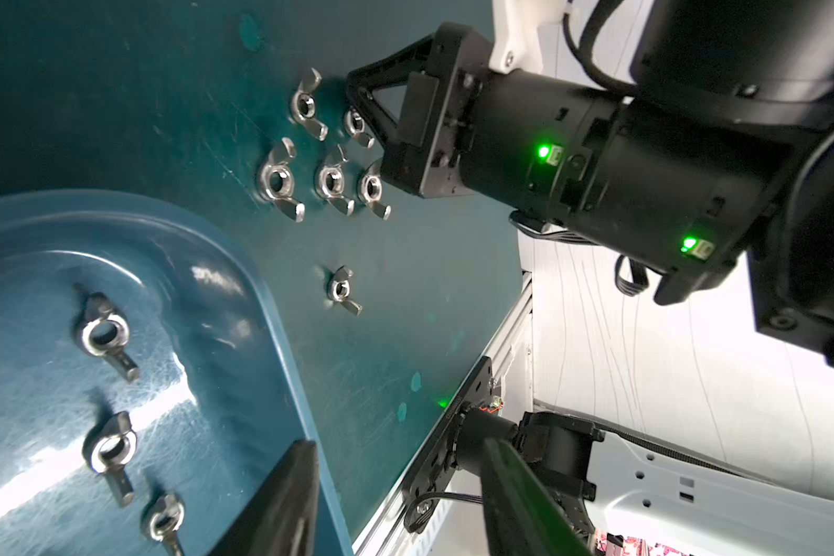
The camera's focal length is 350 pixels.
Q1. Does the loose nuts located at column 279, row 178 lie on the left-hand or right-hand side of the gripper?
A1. Left.

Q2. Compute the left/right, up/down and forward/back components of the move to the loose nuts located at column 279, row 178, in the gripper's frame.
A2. Left 0.067m, up 0.041m, forward 0.127m.

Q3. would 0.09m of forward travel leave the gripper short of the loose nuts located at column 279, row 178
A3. Yep.

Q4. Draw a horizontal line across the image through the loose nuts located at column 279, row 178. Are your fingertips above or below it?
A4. Below.

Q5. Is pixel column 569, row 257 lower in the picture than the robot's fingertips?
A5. Nope.

